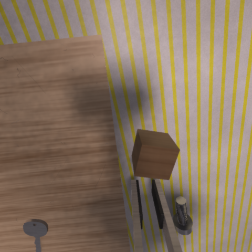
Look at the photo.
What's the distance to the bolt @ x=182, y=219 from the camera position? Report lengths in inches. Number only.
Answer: 5.7
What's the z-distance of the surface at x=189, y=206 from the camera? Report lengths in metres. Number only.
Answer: 0.158
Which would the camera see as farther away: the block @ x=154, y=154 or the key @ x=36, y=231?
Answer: key
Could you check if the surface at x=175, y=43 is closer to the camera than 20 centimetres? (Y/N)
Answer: Y.
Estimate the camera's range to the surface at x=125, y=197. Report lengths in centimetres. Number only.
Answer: 15.0
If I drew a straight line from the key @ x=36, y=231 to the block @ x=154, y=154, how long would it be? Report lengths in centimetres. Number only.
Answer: 16.2
